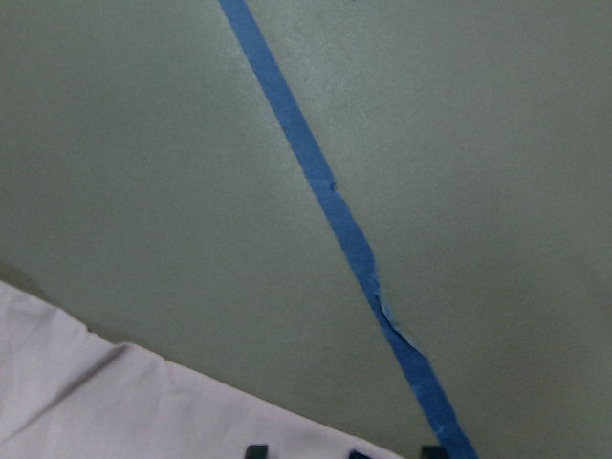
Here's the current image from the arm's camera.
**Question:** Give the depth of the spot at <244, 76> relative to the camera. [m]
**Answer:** roughly 0.188 m

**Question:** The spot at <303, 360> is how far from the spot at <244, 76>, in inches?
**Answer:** roughly 4.7 in

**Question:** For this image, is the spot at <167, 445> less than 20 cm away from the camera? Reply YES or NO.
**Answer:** YES

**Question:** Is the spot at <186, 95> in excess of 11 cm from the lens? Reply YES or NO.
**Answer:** YES

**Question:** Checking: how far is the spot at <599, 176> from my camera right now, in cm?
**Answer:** roughly 16.6 cm

